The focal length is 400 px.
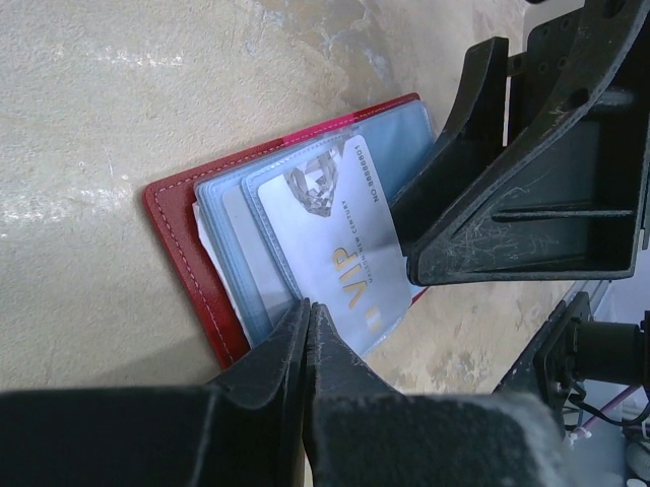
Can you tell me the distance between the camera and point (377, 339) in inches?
6.88

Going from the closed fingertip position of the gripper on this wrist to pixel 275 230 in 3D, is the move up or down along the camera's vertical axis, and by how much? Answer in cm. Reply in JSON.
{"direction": "up", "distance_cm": 3.0}

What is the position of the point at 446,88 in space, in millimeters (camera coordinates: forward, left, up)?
(271, -79, 109)

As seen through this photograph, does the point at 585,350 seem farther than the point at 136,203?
Yes

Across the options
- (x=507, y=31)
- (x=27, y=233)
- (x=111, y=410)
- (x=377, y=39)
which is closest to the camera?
(x=111, y=410)

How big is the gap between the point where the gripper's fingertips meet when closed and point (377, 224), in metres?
0.048

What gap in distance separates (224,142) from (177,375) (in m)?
0.082

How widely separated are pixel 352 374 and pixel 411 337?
6.01 inches

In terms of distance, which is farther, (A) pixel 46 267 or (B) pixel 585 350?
(B) pixel 585 350

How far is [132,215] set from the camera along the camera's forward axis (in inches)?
4.67

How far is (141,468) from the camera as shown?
29mm

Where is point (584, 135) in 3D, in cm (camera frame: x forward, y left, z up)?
(14.2, -9.2, 4.0)

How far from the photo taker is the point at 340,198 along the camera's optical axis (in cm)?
15.7

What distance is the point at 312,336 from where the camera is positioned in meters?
0.108

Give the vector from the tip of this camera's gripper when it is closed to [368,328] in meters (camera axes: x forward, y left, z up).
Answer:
(0.022, -0.024, -0.010)

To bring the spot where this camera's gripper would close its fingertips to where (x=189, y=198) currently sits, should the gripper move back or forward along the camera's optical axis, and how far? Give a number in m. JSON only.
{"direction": "back", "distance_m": 0.020}

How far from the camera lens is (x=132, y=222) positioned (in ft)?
0.389

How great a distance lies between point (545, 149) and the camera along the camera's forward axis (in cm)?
13.9

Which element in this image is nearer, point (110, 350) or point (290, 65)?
point (110, 350)

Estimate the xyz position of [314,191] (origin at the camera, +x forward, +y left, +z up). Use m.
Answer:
(0.149, 0.006, 0.021)

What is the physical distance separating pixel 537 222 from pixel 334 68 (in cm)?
11.5

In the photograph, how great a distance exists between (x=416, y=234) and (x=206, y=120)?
10.2 centimetres

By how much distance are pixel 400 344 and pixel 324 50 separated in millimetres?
155

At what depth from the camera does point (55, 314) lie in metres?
0.103

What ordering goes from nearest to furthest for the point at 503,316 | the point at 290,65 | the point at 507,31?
the point at 290,65 < the point at 503,316 < the point at 507,31

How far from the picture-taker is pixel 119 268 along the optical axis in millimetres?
115
